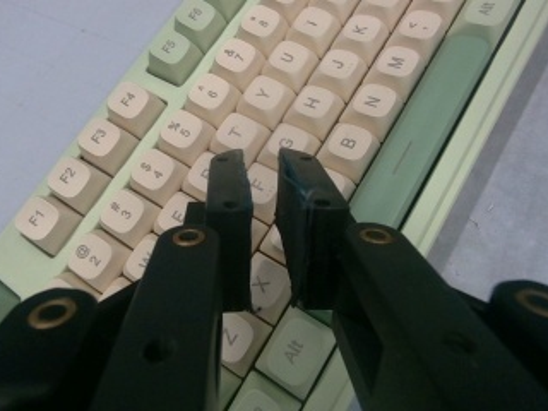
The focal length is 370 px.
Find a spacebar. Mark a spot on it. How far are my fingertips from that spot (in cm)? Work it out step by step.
Where the fingertips would meet: pixel (258, 189), depth ≈ 10.8 cm
Spacebar: pixel (386, 192), depth ≈ 12.1 cm
Forward = object depth − fingertip depth = 12.1 − 10.8 = 1.3 cm
Right of the fingertips ≈ 4.2 cm
Down from the fingertips ≈ 0.0 cm
Straight-line distance = √(forward² + right² + down²) = √(1.3² + 4.2² + 0.0²) = 4.4 cm
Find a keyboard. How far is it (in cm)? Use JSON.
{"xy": [369, 83], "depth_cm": 14.0}
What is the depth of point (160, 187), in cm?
13.5
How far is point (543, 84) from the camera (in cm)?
15.1
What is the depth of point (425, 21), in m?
0.140
